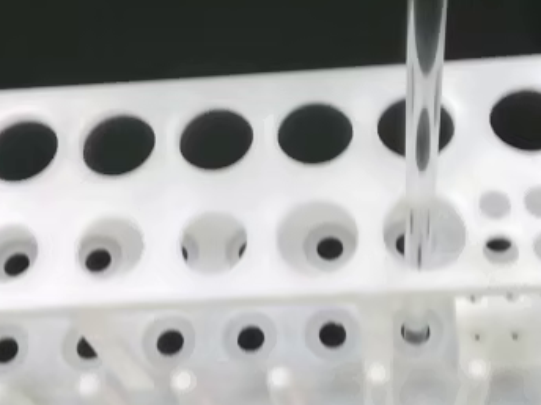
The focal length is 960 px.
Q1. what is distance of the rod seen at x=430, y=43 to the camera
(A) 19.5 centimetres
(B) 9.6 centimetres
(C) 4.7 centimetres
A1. (A) 19.5 centimetres

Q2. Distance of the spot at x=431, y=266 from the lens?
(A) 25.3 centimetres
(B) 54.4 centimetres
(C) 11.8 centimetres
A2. (A) 25.3 centimetres

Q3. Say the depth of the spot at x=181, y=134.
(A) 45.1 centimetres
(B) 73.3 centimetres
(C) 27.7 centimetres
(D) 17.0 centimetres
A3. (C) 27.7 centimetres

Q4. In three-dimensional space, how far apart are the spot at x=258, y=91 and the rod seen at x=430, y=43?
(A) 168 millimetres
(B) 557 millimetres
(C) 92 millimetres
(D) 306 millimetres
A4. (C) 92 millimetres

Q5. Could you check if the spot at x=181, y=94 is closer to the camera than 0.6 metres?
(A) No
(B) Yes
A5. (B) Yes

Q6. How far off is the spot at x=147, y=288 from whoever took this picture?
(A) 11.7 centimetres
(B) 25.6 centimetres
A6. (B) 25.6 centimetres

